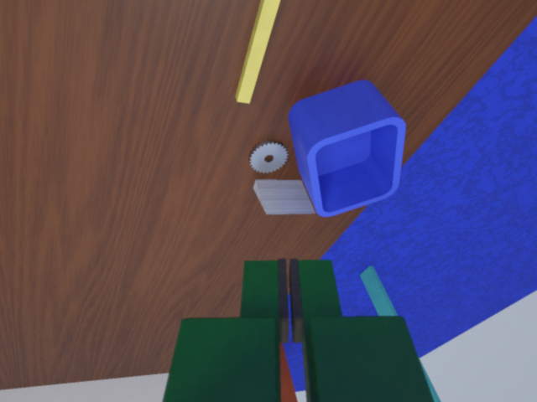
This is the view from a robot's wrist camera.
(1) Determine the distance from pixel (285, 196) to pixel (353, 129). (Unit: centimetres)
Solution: 13.8
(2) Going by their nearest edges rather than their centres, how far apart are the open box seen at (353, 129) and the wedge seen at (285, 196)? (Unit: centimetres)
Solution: 0.7
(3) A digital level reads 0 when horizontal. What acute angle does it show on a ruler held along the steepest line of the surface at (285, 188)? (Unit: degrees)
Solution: 90
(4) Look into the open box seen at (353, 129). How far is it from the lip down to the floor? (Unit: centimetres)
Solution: 6.1
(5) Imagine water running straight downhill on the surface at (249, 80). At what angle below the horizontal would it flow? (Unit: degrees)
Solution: 0
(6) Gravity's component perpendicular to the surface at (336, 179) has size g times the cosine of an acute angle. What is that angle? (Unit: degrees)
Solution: 90
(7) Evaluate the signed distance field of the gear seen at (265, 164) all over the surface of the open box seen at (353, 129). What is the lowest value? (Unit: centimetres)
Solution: 1.0
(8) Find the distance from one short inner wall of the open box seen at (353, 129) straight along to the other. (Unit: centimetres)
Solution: 10.9
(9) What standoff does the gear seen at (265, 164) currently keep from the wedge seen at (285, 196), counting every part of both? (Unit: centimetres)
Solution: 1.8
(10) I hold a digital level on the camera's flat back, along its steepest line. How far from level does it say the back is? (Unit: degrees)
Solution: 50
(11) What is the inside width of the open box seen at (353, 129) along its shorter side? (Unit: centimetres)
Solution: 8.5
